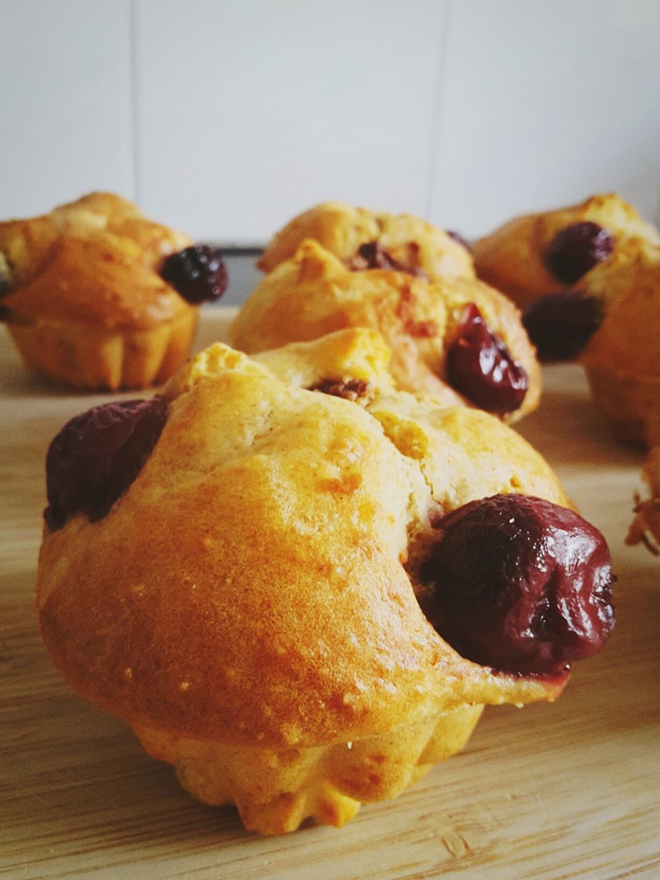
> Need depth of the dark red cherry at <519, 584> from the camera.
Somewhere near 6.2 in.
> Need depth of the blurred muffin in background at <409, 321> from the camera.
Somewhere near 10.1 in.
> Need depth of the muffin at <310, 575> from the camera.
Somewhere near 6.3 in.
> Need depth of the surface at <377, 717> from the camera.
Somewhere near 6.1 in.
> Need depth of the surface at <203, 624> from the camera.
Somewhere near 6.2 in.
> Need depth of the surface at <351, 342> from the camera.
Somewhere near 7.8 in.
